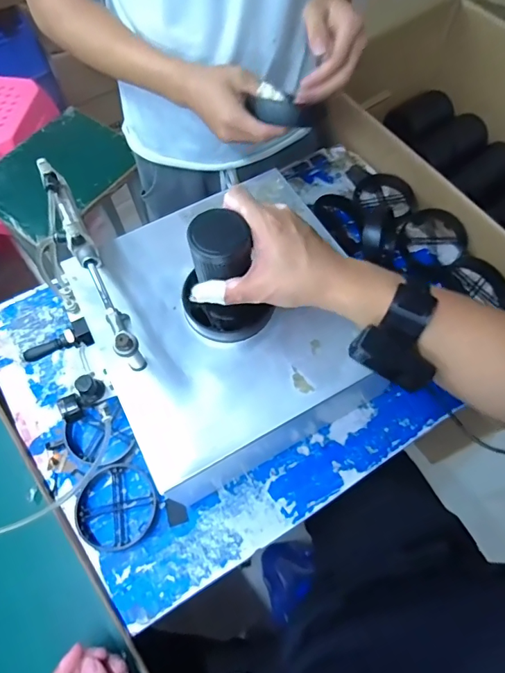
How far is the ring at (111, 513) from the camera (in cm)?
54.2
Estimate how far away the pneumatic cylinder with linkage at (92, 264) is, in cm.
43.9
